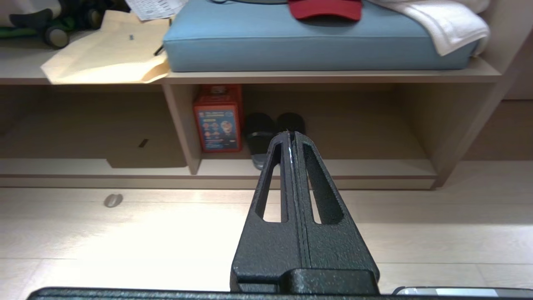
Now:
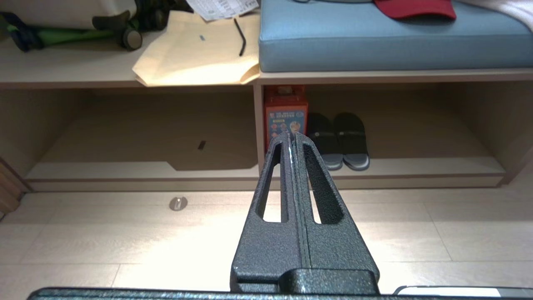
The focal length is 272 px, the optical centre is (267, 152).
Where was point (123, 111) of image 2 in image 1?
[74, 109]
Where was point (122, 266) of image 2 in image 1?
[44, 260]
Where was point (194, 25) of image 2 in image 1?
[129, 24]
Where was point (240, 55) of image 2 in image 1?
[154, 54]
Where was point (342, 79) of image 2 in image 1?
[248, 79]
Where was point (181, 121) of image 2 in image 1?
[128, 119]
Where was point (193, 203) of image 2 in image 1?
[128, 200]
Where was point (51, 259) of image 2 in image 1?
out of view
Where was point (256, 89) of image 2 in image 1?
[166, 88]
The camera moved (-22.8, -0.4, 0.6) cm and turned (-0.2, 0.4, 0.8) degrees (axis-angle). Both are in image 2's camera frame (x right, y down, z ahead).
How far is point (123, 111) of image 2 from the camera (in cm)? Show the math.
Match in image 1: (74, 109)
Lens distortion: small
Corrected for the turn = (74, 109) rotated by (0.2, -0.4, -0.8) degrees = (70, 111)
Parallax in x = 70 - 123 = -53 px
Pixels from centre = 70 - 267 = -197 px
Depth = (focal length · move right - pixels from centre · move ahead) / parallax = (272 · (-22.8) - (-197) · 0.6) / (-53) = (-6201.6 - (-118.2)) / (-53) = -6083.4 / (-53) = 114.8 cm
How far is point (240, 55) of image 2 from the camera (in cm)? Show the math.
Match in image 1: (154, 54)
Lens distortion: small
Corrected for the turn = (154, 54) rotated by (0.2, -0.4, -0.8) degrees = (150, 54)
Parallax in x = 150 - 240 = -90 px
Pixels from centre = 150 - 267 = -117 px
Depth = (focal length · move right - pixels from centre · move ahead) / parallax = (272 · (-22.8) - (-117) · 0.6) / (-90) = (-6201.6 - (-70.2)) / (-90) = -6131.4 / (-90) = 68.1 cm
